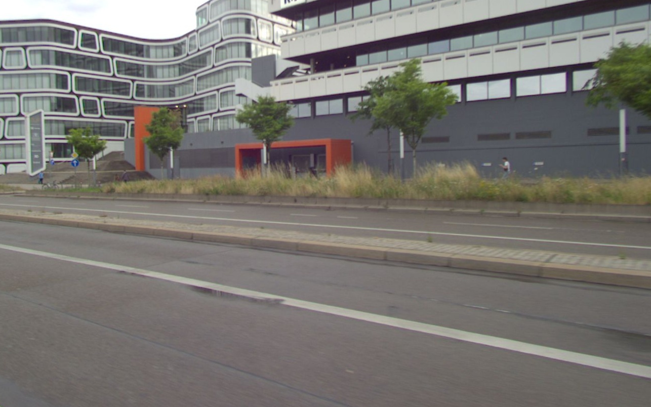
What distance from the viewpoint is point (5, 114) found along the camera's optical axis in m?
72.0

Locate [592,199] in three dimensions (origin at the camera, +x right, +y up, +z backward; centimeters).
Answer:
(870, 19, -1806)

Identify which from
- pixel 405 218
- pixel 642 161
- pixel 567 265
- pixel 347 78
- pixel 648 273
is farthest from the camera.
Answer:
pixel 347 78

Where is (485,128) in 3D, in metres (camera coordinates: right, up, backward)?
(12.12, 5.68, -40.45)

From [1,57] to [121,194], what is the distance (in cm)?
5767

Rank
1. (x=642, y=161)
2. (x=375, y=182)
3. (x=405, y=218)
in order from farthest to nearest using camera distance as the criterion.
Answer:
(x=642, y=161) → (x=375, y=182) → (x=405, y=218)

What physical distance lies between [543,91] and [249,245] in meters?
34.0

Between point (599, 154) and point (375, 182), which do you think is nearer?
point (375, 182)

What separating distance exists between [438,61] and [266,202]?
22062 mm

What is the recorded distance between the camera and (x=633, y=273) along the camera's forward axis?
6.79 m

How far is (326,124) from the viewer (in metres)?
48.2

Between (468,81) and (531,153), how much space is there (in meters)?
7.48

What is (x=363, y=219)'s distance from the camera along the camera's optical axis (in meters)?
16.5

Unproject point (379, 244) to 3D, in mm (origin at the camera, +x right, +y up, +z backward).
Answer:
(881, -669, -8819)

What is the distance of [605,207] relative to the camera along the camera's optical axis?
17634 mm

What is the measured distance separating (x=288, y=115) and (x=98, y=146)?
19.7 metres

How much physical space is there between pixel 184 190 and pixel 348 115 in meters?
16.2

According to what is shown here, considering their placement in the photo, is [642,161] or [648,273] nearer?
[648,273]

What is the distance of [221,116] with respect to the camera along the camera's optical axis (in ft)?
251

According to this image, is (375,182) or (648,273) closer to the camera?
(648,273)

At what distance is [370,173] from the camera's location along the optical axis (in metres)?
24.4

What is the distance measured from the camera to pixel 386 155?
45.1 metres

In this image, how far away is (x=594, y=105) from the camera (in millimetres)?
36491
